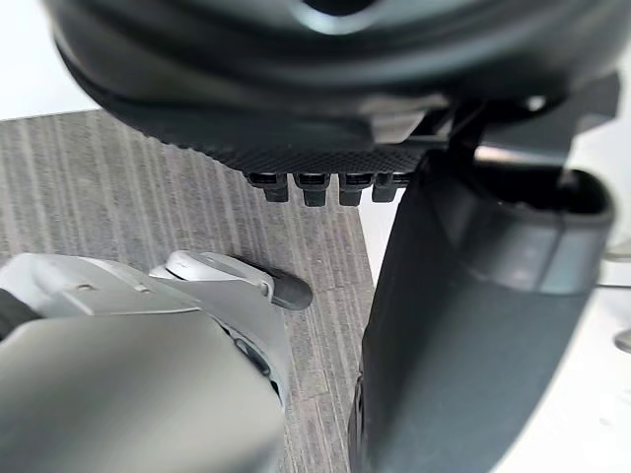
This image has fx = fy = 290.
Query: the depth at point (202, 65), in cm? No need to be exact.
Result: roughly 4 cm
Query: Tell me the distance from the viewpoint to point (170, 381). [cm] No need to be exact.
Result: roughly 10 cm
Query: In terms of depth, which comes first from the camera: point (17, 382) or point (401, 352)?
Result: point (401, 352)
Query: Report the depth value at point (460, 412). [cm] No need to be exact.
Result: roughly 5 cm
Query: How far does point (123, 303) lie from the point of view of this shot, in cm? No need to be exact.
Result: roughly 14 cm
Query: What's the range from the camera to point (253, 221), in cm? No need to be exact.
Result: roughly 62 cm
